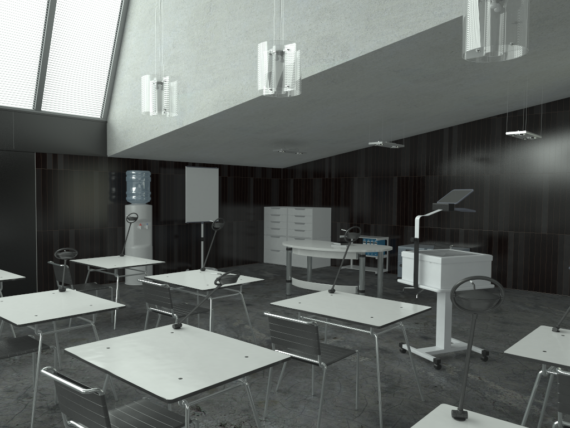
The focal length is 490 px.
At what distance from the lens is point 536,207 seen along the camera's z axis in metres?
7.28

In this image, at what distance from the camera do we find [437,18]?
13.4ft

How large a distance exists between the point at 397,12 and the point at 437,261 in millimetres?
2187

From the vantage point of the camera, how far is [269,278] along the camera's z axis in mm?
8370

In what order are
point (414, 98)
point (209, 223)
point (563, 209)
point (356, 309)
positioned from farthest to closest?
1. point (209, 223)
2. point (563, 209)
3. point (414, 98)
4. point (356, 309)

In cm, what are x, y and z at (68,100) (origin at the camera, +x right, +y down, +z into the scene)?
(-313, -164, 713)

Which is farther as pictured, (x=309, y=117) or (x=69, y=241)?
(x=69, y=241)

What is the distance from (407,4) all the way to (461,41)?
63 cm

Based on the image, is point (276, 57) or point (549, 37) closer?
point (276, 57)

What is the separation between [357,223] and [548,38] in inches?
205

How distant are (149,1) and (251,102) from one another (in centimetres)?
258

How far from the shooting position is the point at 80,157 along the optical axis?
7.34 m

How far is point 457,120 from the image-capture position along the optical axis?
7.71 m

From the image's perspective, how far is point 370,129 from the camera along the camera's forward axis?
7.68m

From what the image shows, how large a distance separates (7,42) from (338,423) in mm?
6178

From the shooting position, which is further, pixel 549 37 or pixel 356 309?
pixel 549 37

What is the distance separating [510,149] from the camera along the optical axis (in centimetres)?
751

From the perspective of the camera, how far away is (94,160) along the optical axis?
7.51 m

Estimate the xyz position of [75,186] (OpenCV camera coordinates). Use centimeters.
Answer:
(-309, -41, 730)

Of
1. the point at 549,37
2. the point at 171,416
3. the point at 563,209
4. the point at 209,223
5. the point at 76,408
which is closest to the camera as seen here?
the point at 76,408

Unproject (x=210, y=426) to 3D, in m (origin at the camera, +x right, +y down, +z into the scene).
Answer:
(-0.47, 1.32, 3.07)

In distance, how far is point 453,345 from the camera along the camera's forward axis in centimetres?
442

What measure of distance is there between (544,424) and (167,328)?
7.97 ft
